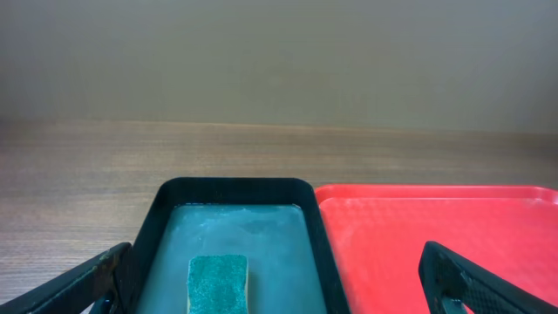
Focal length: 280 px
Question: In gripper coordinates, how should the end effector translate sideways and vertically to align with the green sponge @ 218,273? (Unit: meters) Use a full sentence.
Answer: To line the gripper up with the green sponge @ 218,273 in its own frame, it should move 0.053 m to the left and 0.130 m down.

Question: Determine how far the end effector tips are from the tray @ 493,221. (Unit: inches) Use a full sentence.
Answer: The distance from the fingertips to the tray @ 493,221 is 16.0 in.

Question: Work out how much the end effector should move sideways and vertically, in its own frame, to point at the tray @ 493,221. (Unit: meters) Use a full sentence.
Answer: Aligning the claw with the tray @ 493,221 in the tool frame takes 0.288 m to the right and 0.172 m down.

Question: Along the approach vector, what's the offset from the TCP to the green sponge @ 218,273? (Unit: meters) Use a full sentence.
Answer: Only counting the approach direction, the green sponge @ 218,273 is forward of the fingertip plane by 0.108 m.

